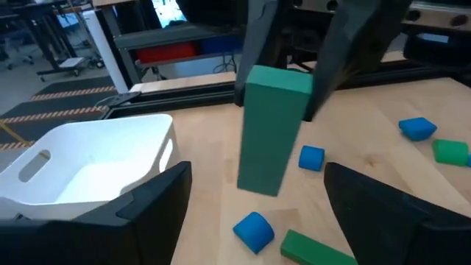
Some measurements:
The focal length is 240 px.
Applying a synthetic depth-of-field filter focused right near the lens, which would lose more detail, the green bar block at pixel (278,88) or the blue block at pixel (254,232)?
The blue block
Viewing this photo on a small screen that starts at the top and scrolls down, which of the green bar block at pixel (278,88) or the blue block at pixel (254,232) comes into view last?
The blue block
